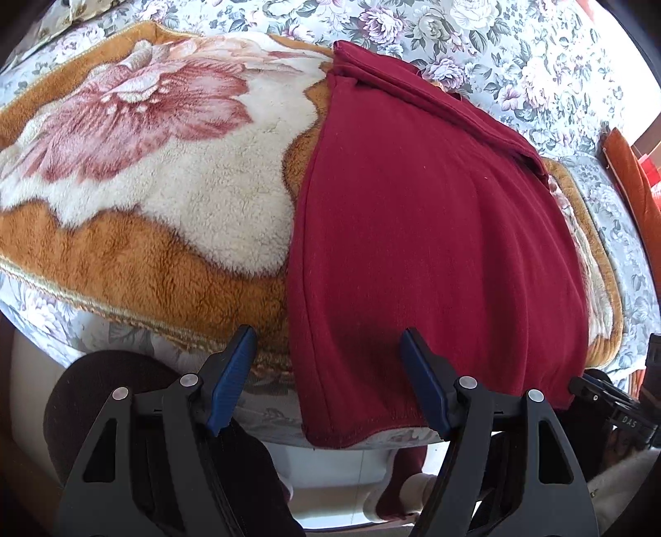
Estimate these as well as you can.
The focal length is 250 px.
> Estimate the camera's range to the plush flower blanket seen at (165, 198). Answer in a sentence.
The camera is 118 millimetres from the plush flower blanket seen at (165, 198).
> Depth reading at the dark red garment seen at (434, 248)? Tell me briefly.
Maybe 148 millimetres.
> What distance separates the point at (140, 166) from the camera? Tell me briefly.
Looks like 119 millimetres.
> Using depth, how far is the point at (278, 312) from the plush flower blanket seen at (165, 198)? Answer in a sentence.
It's about 90 millimetres.
